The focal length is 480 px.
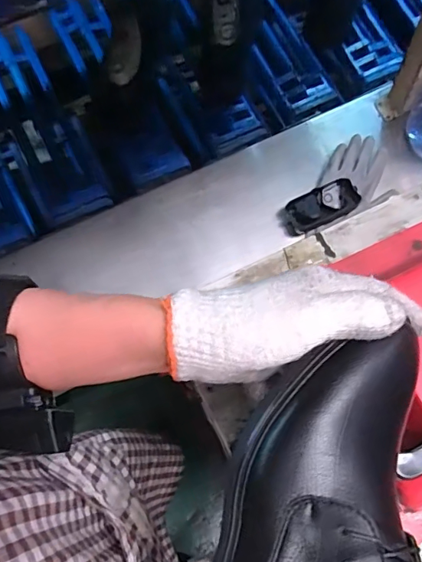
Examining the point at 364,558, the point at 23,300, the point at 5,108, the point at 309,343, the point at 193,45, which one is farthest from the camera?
the point at 5,108

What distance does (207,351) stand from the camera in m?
0.267

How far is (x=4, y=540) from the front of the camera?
0.231m

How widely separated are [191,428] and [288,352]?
0.621m

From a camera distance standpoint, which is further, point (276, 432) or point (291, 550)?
point (276, 432)

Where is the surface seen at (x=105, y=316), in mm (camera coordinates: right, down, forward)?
(-61, 23, 285)

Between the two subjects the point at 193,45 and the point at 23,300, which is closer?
the point at 23,300

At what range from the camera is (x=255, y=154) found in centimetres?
79.3

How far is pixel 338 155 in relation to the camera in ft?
2.515

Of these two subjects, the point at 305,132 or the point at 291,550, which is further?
the point at 305,132

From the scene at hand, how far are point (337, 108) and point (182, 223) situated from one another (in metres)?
0.317

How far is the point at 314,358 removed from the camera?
0.894ft

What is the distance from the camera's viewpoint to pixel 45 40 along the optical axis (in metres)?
1.040

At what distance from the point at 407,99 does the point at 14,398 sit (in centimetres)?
73.4

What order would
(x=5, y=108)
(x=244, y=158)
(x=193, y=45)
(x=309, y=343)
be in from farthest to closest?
(x=5, y=108)
(x=193, y=45)
(x=244, y=158)
(x=309, y=343)

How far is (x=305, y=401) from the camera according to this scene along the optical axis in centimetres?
26.6

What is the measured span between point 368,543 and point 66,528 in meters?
0.206

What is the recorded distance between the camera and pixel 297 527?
230mm

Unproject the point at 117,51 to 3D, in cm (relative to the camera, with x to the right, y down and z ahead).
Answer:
(-13.1, -32.1, 78.5)

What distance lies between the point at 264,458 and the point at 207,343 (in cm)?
7.3

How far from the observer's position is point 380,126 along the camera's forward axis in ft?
2.656

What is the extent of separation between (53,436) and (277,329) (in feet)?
0.547

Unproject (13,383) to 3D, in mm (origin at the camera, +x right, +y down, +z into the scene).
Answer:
(-126, 68, 309)
